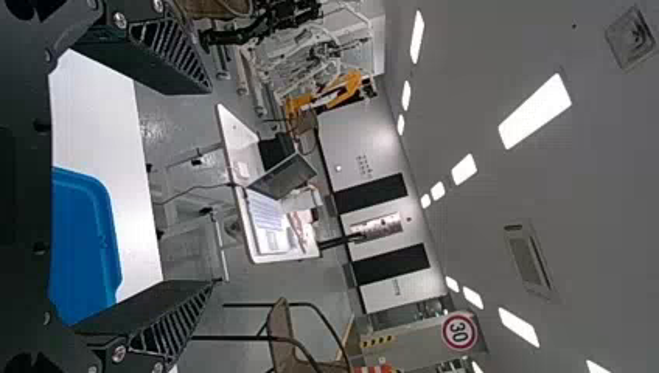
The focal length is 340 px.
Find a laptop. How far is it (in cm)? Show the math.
Location: (286, 176)
Opposite edges: (262, 254), (288, 156)
Apparent span = √((288 - 262)² + (254 - 156)²) = 101 px
Real span ≈ 35.8 cm
Depth = focal length · real span / apparent span = 340 · 35.8 / 101 = 120.5 cm
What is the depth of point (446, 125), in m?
5.503
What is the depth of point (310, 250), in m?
1.972
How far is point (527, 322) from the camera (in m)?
4.461
